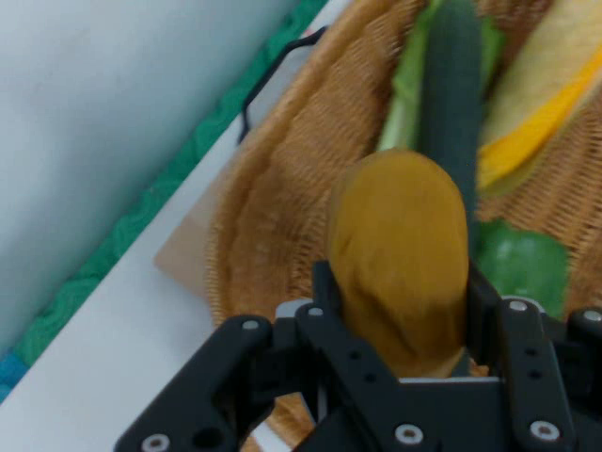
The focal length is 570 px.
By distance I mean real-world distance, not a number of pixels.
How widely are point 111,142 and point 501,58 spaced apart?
49.6 centimetres

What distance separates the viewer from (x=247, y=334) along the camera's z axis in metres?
0.138

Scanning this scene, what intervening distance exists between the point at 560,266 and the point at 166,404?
0.287 m

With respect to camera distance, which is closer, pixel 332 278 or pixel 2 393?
pixel 332 278

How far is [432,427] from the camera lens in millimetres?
95

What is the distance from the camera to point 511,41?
403 mm

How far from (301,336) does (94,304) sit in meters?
0.326

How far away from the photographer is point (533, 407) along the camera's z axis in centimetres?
10.0

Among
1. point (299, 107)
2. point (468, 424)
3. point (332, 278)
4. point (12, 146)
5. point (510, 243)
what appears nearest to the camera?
point (468, 424)

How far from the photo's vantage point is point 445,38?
36.6 cm

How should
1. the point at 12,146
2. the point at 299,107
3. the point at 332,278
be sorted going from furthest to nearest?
the point at 12,146 > the point at 299,107 > the point at 332,278

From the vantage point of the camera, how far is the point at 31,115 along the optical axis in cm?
58.5

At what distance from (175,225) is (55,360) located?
12.9 cm

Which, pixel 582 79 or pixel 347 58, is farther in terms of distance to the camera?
pixel 347 58

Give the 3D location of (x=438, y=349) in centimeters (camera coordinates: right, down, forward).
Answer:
(4.0, 3.6, 16.7)

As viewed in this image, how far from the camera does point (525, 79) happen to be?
368mm

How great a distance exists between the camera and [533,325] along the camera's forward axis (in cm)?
13.2

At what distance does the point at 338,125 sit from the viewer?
42.3 centimetres

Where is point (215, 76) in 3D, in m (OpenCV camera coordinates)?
(-0.123, -0.213, 0.819)

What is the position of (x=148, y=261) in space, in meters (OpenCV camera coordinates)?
(-0.116, 0.027, 0.432)

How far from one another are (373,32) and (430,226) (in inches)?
11.25

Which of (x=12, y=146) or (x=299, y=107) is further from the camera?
(x=12, y=146)

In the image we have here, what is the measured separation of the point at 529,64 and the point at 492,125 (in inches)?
1.71
